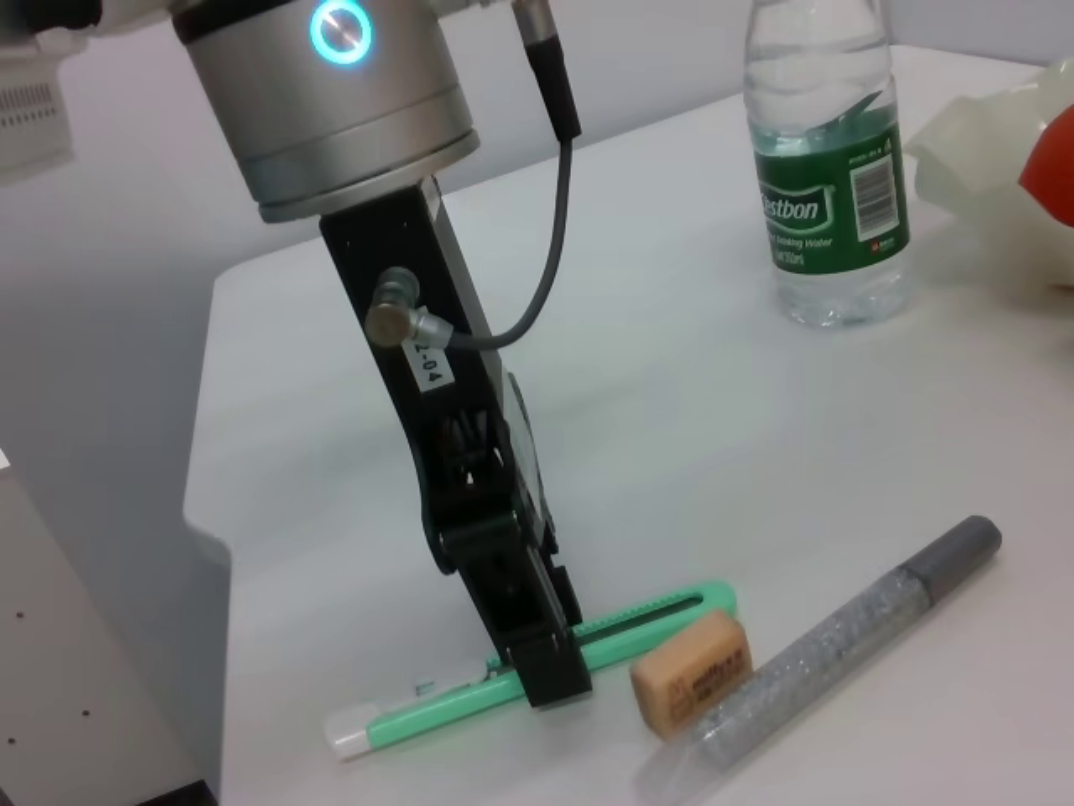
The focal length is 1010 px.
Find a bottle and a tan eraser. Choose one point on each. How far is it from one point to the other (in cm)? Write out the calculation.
Bottle: at (828, 158), depth ≈ 41.5 cm
Tan eraser: at (692, 670), depth ≈ 26.8 cm
Offset across the image ≈ 18.6 cm
Depth offset = 41.5 - 26.8 = 14.7 cm
Total distance = sqrt(offset across the image^2 + depth offset^2) = sqrt(18.6^2 + 14.7^2) = 23.7 cm
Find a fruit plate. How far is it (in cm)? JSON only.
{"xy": [992, 145], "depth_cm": 49.6}
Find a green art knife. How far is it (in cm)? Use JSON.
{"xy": [625, 643], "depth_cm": 30.6}
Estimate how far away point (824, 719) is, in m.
0.27
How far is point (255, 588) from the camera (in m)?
0.40
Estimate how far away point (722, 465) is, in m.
0.39
